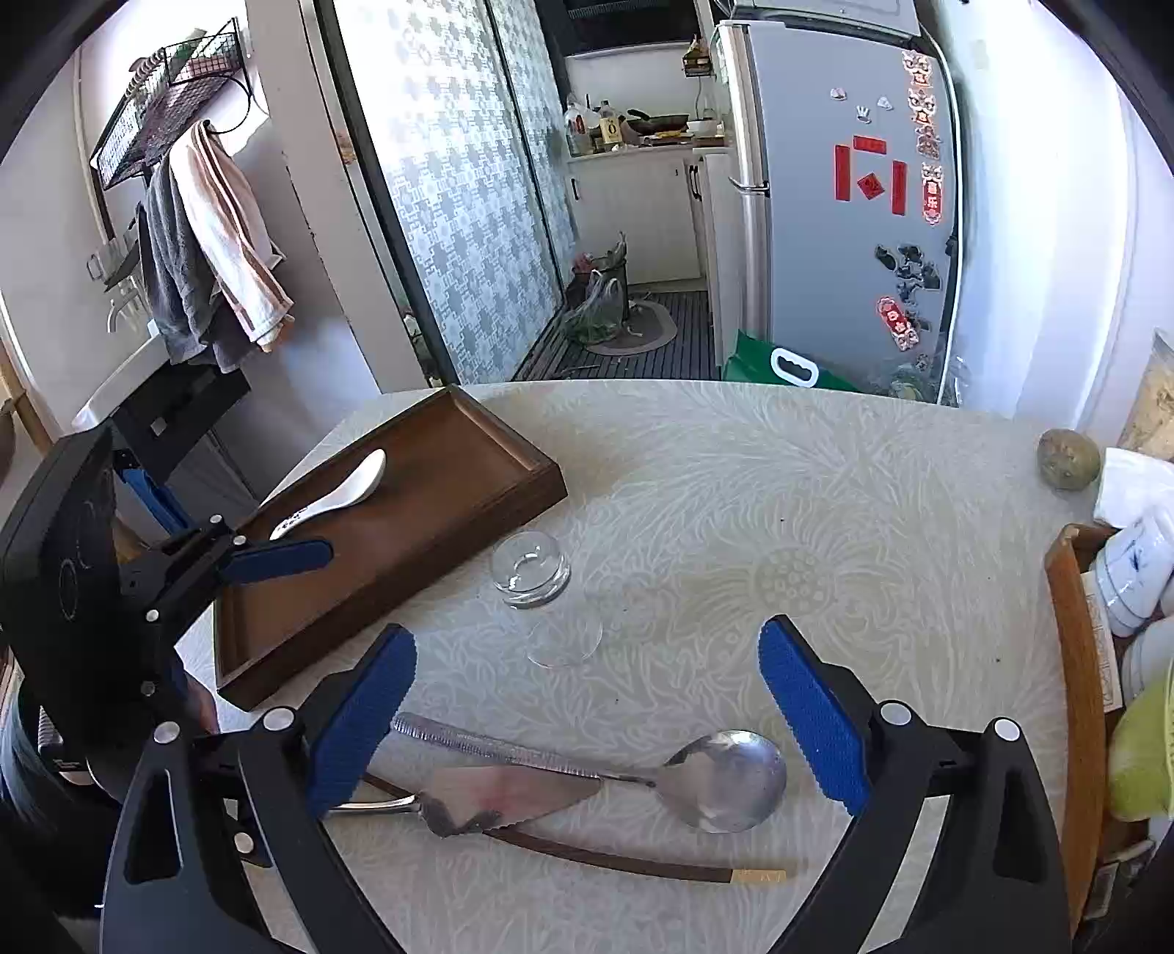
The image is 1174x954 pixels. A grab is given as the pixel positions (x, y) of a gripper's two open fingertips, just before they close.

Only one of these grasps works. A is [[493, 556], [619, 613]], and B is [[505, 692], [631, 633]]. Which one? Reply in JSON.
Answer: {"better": "A", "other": "misses"}

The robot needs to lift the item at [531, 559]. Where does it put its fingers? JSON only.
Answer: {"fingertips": [[491, 616], [591, 569]]}

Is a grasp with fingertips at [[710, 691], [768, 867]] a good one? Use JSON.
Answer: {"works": true}

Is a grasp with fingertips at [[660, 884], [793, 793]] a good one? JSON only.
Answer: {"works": false, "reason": "slips"}

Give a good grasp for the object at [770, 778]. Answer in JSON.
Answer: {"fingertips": [[668, 834], [784, 732]]}

